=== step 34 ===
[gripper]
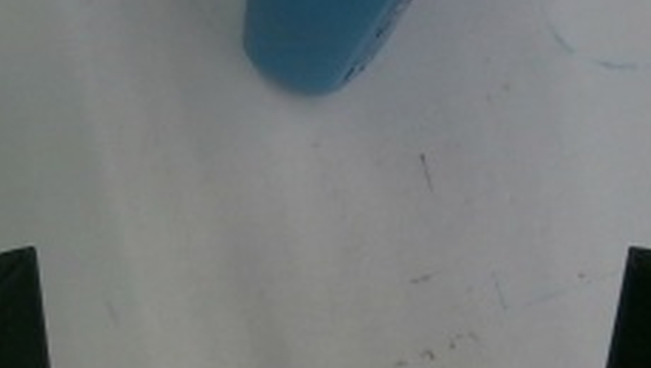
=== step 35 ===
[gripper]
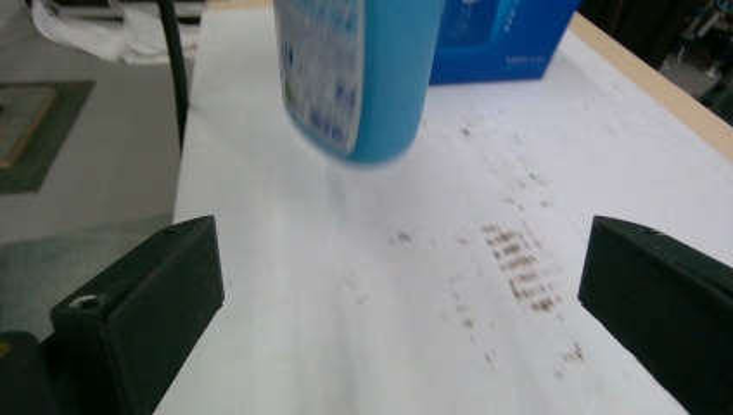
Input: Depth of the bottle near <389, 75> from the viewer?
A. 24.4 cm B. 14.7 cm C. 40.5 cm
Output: B
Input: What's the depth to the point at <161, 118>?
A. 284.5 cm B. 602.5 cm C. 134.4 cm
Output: C
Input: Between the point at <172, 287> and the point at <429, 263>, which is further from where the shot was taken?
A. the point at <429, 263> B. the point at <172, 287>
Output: A
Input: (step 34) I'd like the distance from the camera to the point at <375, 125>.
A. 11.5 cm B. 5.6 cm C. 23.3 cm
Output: C
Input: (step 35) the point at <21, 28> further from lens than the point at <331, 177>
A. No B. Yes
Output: B
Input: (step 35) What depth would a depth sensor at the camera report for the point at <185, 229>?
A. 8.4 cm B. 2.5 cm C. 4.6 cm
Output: A
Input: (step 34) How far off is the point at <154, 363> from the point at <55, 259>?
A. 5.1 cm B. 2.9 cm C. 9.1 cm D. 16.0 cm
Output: A
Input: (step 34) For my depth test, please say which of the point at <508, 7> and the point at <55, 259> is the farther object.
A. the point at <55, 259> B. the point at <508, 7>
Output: B
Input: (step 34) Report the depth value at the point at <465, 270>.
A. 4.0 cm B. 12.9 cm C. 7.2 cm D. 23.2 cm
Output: D
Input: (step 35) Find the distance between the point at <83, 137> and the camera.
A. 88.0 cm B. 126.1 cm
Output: B
